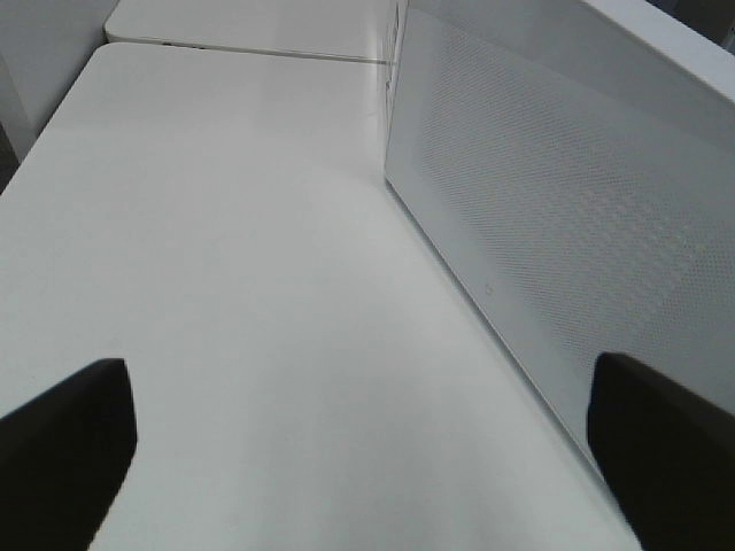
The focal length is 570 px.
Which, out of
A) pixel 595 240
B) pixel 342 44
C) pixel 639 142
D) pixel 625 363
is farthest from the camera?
pixel 342 44

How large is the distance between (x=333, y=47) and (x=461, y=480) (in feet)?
1.750

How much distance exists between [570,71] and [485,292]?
0.188 meters

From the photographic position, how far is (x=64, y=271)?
45.2 centimetres

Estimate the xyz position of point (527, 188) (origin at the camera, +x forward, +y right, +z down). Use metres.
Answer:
(0.355, 0.101, -0.039)

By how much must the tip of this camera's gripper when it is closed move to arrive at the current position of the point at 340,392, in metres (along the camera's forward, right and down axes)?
(0.274, -0.017, 0.067)

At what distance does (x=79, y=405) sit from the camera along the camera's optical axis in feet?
0.323

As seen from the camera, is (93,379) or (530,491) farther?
(530,491)

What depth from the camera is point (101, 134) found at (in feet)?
1.864

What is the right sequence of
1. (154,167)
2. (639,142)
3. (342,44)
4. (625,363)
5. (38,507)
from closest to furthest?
(38,507) → (625,363) → (639,142) → (154,167) → (342,44)

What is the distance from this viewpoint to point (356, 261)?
1.560 feet

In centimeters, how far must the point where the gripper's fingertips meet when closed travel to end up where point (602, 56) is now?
23.1

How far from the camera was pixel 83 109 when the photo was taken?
1.952 feet

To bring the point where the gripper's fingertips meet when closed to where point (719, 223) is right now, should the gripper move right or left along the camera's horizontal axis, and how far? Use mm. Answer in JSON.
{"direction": "right", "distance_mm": 151}

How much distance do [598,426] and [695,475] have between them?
0.098 ft

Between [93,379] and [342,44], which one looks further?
[342,44]

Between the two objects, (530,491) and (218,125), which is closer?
(530,491)

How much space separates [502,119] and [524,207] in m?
0.057

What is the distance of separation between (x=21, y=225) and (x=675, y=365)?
0.492 metres

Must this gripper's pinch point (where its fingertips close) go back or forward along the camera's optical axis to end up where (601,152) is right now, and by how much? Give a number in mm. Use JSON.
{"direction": "forward", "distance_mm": 174}

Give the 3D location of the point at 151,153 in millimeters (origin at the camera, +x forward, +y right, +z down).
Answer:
(555, -209, -95)

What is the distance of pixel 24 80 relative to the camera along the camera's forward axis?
546 mm

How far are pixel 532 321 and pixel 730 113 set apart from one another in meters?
0.196

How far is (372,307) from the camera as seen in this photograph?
1.459 ft

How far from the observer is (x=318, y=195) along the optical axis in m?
0.527

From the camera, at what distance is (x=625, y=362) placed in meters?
0.113

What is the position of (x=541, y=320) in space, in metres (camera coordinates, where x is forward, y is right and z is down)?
(0.379, 0.117, 0.047)
